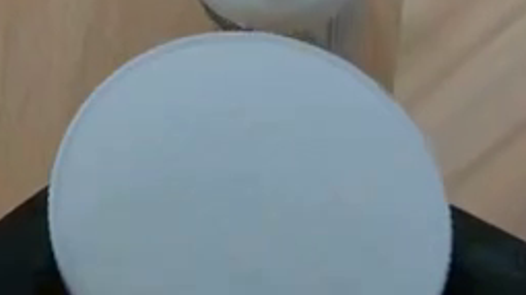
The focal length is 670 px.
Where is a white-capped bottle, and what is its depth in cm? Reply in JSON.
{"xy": [250, 246], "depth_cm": 7.1}
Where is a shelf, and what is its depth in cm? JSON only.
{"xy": [21, 17], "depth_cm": 17.5}
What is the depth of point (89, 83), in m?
0.164
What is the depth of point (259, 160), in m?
0.075
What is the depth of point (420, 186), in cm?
7.3
